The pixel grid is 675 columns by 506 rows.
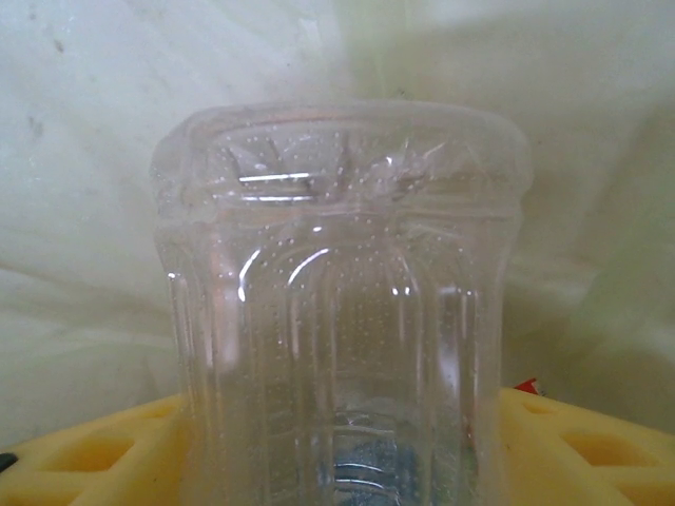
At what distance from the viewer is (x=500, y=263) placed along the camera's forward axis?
12.0cm

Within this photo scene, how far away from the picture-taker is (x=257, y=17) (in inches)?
3.55

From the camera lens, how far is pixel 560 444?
0.210 feet

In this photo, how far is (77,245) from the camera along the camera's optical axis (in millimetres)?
117

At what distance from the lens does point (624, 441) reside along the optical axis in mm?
67

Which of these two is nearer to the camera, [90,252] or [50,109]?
[50,109]

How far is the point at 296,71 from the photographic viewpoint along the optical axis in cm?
10.3

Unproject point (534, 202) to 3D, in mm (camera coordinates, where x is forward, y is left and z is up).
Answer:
(102, -48, 13)

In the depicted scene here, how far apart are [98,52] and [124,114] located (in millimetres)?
15

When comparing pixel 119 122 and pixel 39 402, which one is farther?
pixel 39 402

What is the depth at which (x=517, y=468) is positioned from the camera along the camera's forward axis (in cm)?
7.3

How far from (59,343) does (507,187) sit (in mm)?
140

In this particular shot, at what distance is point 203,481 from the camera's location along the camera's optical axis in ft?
0.281

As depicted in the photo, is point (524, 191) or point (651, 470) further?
point (524, 191)

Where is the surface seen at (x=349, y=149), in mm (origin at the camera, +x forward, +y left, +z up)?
(86, -3, 22)

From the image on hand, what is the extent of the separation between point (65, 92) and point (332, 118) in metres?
0.060
